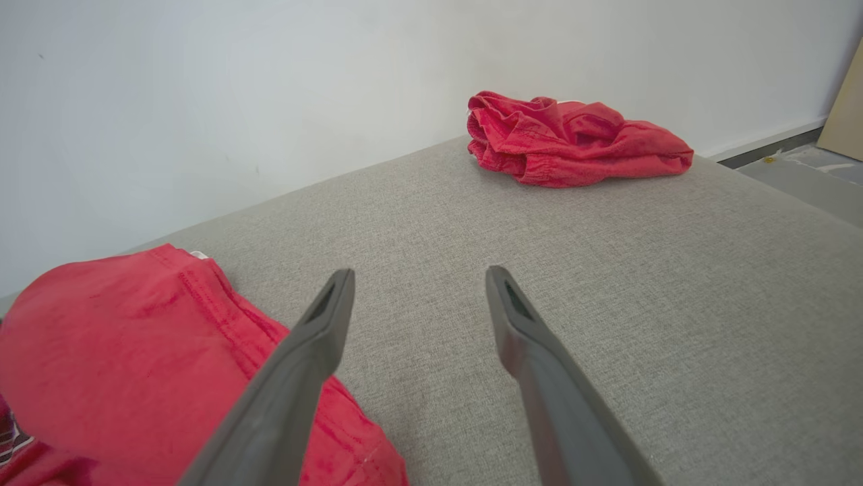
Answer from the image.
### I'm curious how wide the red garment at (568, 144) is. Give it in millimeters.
To grasp the red garment at (568, 144), the gripper must open about 68 millimeters.

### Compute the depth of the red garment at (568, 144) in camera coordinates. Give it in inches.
The depth of the red garment at (568, 144) is 10.5 inches.

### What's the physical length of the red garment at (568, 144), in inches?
End to end, the red garment at (568, 144) spans about 7.5 inches.

